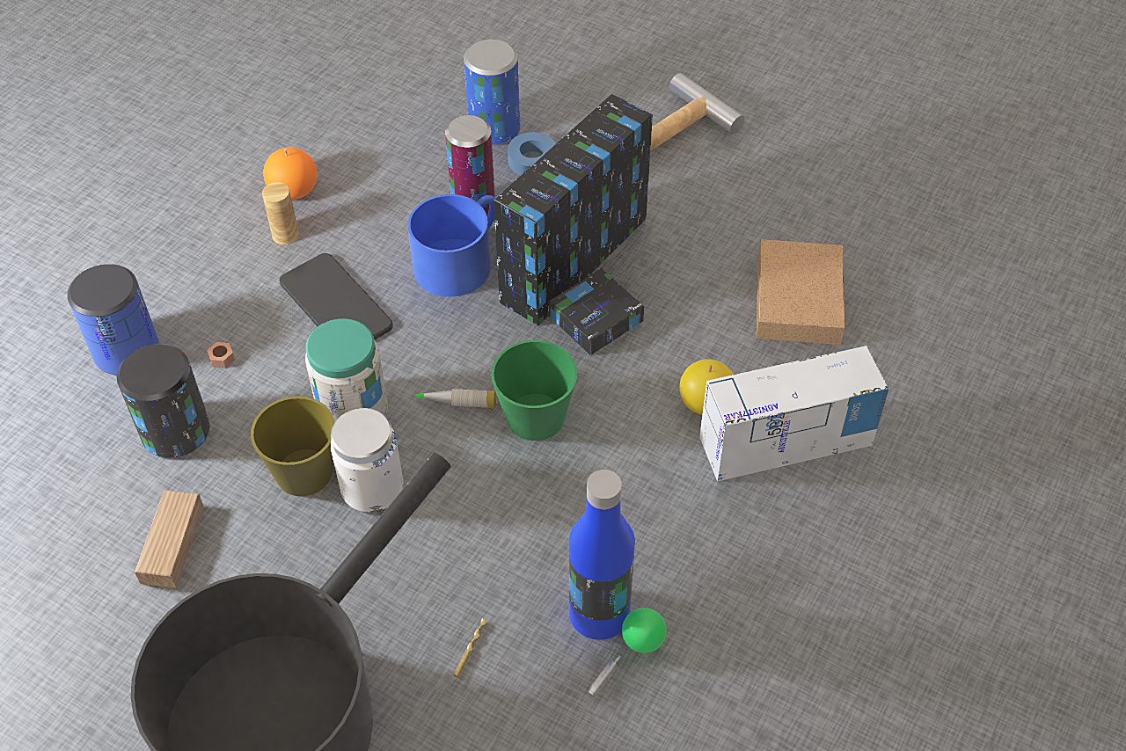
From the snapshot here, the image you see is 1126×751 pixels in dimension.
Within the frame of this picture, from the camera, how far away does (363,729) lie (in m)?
1.282

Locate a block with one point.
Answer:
[169,539]

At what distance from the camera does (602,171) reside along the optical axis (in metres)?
1.560

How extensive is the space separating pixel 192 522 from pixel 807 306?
0.709 m

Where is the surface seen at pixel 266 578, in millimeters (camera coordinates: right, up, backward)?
(-272, -186, -1301)

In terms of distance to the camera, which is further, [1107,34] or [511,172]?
[1107,34]

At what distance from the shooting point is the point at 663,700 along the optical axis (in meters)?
1.346

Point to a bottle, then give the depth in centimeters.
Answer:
(601,561), 127.1 centimeters

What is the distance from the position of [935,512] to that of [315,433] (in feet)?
2.141

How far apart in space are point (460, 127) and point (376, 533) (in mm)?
540

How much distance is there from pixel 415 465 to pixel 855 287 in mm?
558

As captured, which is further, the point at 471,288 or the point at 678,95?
the point at 678,95

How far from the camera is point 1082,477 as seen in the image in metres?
1.498

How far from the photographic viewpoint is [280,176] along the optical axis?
1.706 meters

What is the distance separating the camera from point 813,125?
1.830 m

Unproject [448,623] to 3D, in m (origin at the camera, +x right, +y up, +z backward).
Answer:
(-0.113, -0.244, -1.396)

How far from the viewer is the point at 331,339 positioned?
1463 mm

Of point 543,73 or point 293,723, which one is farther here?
point 543,73

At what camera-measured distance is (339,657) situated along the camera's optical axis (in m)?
1.370
